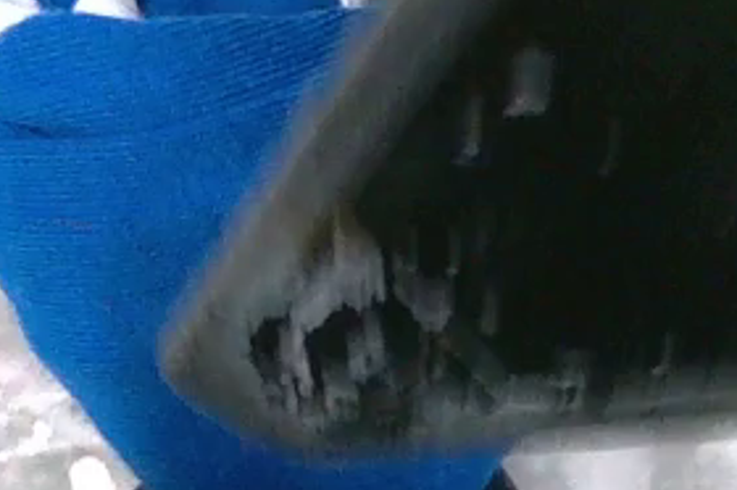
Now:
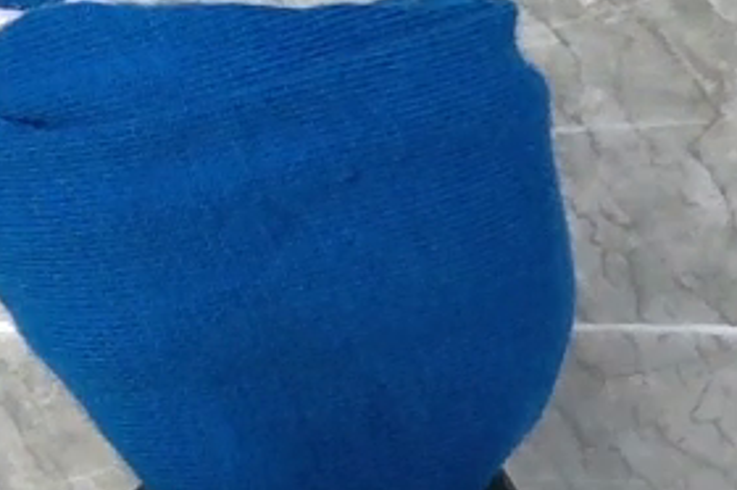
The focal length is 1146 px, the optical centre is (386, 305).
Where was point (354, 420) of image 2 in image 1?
moved
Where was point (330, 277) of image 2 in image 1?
moved
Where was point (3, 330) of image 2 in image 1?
out of view
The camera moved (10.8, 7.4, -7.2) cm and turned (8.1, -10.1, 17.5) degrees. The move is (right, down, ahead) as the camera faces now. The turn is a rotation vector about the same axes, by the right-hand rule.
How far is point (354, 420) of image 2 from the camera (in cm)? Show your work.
Match in image 1: it moved, so can't triangulate
Depth by eye ≈ 9.8 cm
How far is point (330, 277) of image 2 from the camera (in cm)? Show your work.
Match in image 1: it moved, so can't triangulate
Depth by eye ≈ 9.2 cm
